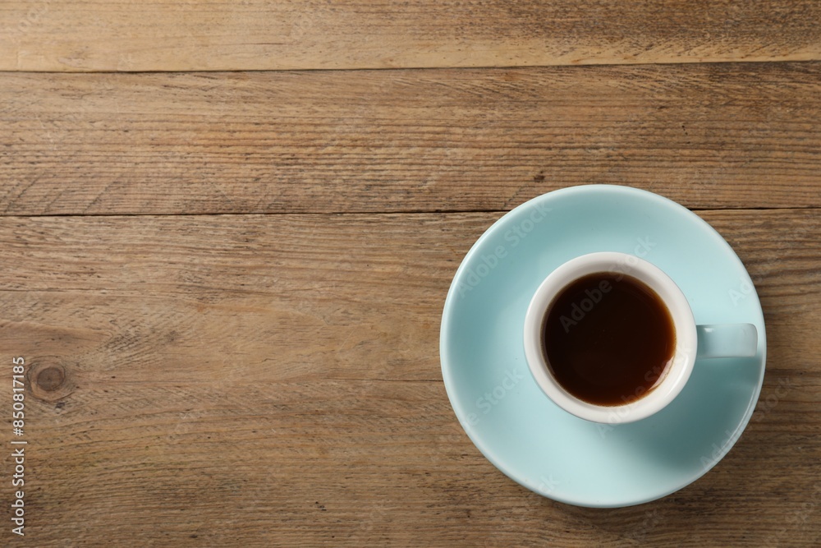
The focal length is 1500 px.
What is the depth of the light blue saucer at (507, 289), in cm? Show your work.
Edge pixels: (439, 346), (765, 346)
Actual span ≈ 13.3 cm
Span in pixels = 765 - 439 = 326 px
Depth = focal length * actual span / span in pixels = 1500 * 13.3 / 326 = 61.2 cm
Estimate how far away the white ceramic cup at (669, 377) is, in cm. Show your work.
Edge pixels: (523, 338), (757, 338)
Actual span ≈ 9.2 cm
Span in pixels = 757 - 523 = 234 px
Depth = focal length * actual span / span in pixels = 1500 * 9.2 / 234 = 59.0 cm
